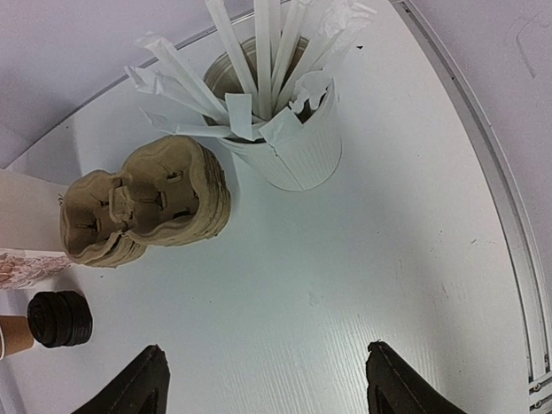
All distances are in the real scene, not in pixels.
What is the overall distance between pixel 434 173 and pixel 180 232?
0.28 m

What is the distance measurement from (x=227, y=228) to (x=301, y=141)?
0.18 metres

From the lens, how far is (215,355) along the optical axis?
346 mm

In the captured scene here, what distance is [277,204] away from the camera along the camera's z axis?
1.173 feet

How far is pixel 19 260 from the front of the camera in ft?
0.99

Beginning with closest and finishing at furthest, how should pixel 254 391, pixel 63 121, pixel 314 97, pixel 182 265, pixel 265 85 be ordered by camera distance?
pixel 314 97, pixel 265 85, pixel 254 391, pixel 182 265, pixel 63 121

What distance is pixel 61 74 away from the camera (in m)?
0.40

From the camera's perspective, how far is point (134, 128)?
433 mm

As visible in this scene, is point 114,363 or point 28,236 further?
point 114,363

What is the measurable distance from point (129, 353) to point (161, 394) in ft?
1.22

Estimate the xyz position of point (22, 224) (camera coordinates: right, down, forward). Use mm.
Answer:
(-324, 22, 296)

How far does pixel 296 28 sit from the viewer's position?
0.666 ft

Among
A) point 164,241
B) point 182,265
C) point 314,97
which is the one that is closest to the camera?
point 314,97

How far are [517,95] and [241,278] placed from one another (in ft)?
1.26

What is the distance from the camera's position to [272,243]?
35.2cm

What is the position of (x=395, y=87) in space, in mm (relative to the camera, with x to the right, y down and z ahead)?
(151, -150, 344)

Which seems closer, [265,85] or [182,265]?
[265,85]

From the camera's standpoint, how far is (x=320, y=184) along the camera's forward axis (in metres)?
0.35

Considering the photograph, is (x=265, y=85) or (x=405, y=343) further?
(x=405, y=343)

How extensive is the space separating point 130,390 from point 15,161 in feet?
2.44

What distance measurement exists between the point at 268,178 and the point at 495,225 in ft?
0.89

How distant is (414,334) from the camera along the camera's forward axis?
0.973 feet

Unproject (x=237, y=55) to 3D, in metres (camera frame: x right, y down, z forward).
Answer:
(-0.032, -0.127, 0.232)
